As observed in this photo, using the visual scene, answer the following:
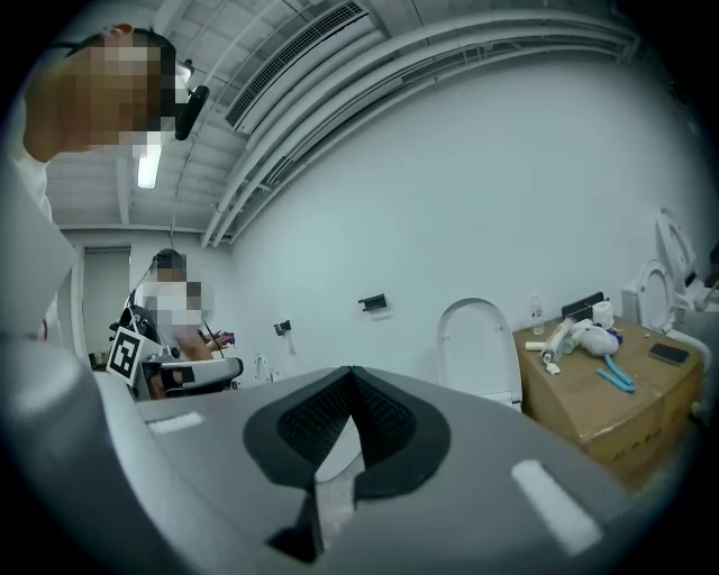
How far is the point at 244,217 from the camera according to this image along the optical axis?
2242 mm

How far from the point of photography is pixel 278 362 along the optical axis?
201.1 centimetres

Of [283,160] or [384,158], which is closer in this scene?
[384,158]

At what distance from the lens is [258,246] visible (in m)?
2.069

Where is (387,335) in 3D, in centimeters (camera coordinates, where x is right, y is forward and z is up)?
(22.1, 121.8, -37.2)

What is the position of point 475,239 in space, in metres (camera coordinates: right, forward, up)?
(0.702, 0.868, 0.269)

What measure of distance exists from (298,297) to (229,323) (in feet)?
5.098

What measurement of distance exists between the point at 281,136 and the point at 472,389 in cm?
231.2

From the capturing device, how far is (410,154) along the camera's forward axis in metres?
1.019

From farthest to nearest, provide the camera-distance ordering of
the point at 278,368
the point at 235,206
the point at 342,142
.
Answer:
the point at 278,368, the point at 235,206, the point at 342,142

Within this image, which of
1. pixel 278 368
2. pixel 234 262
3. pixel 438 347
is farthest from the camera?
pixel 234 262

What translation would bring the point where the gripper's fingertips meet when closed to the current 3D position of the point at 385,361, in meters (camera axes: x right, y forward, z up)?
(0.228, 1.124, -0.533)

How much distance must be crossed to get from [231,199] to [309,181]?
1.121 metres

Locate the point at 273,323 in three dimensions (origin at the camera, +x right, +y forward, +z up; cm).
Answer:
(-105.6, 198.6, -49.2)

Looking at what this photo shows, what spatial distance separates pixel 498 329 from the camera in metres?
0.634

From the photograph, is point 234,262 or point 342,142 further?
point 234,262

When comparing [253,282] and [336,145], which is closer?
[336,145]

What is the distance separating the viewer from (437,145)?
2.999 feet

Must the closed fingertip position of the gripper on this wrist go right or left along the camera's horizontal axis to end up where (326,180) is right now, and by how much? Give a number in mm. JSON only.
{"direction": "left", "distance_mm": 281}

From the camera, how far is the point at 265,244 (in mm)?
1975

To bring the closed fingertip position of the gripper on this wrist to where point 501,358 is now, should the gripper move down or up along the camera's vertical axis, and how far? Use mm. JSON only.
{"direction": "down", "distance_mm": 287}

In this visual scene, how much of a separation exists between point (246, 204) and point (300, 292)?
69.72 inches

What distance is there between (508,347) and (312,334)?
1.534 meters

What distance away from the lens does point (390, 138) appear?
1.082m

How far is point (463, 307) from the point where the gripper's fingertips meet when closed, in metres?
0.834

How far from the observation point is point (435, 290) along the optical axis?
1.020m

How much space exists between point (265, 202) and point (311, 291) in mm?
1298
